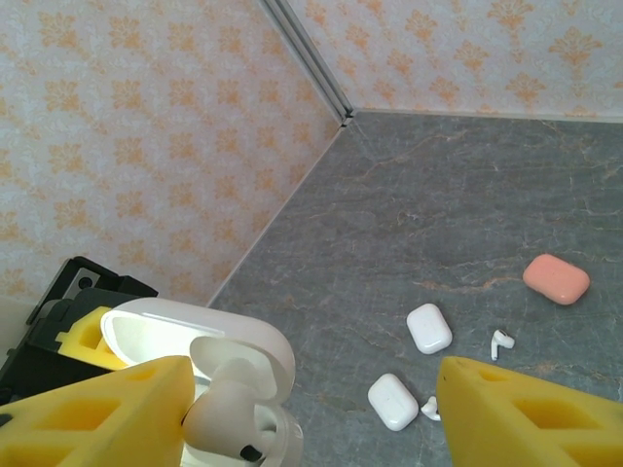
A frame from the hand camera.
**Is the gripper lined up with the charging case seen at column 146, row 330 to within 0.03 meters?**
No.

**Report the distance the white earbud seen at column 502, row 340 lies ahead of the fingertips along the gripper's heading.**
9.9 inches in the pointing direction.

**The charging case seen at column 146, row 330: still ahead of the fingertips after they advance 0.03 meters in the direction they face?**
No.

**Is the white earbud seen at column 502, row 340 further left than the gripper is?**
No.

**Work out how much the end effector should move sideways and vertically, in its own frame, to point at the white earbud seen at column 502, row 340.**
It's 8.1 inches to the right and 8.6 inches down in the gripper's frame.

